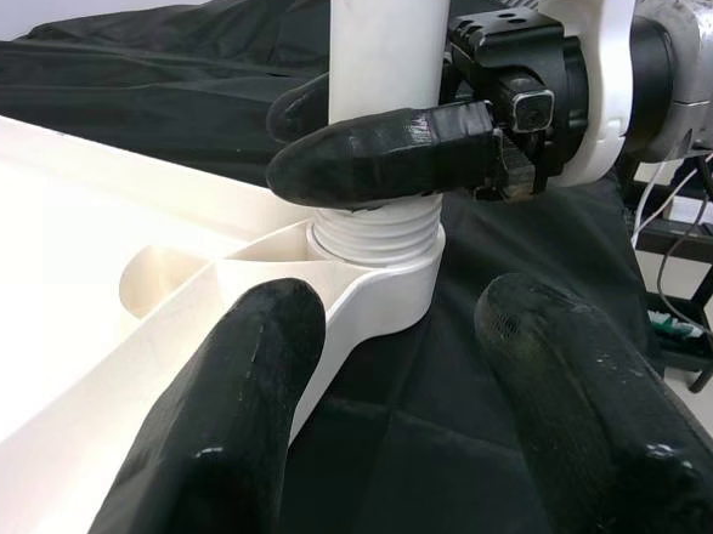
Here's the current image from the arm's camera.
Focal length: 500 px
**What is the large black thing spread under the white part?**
It is a black cloth covering the work surface.

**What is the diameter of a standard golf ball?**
About 43 mm

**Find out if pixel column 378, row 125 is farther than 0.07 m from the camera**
Yep.

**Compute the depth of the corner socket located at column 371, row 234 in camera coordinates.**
About 0.186 m.

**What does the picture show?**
A robot gripper with black fingers holds a white cylinder with a ridged end at the corner of a white plastic piece, while another pair of black fingers is in the foreground.

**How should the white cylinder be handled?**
Grip it firmly around its sides and keep it upright and in line with the round opening below it.

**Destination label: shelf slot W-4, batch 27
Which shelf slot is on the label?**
The label gives shelf slot W-4.

